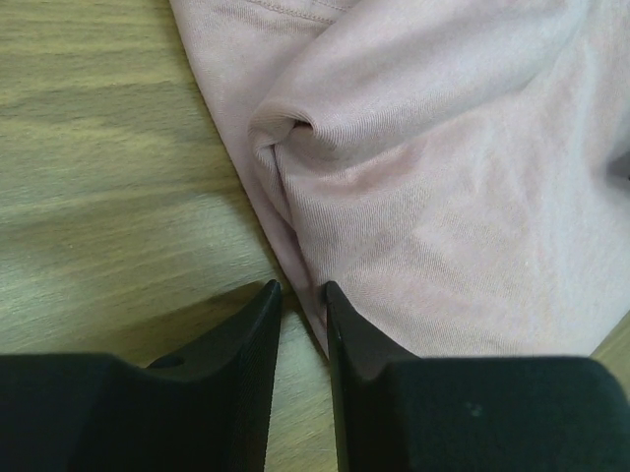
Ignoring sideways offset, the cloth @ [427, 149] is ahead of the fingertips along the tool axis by 4.8cm.
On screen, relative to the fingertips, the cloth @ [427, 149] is higher.
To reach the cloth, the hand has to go right.
